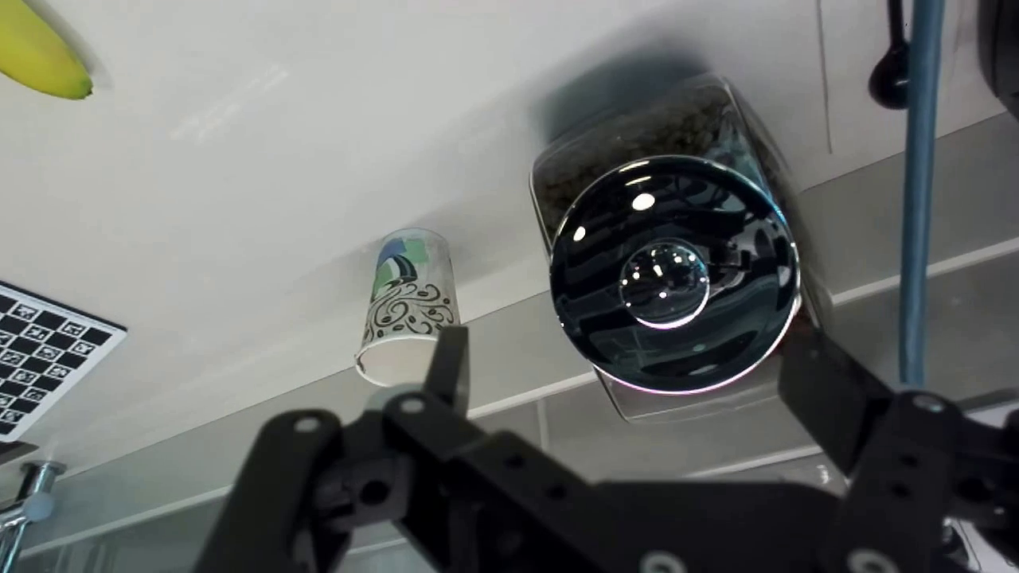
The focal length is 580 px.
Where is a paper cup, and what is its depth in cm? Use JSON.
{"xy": [410, 302], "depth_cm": 44.2}
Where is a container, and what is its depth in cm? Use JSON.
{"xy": [637, 151], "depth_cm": 33.0}
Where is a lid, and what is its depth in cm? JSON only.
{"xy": [673, 351], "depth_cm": 30.4}
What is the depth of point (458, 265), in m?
0.538
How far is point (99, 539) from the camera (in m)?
0.829
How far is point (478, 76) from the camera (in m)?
0.373
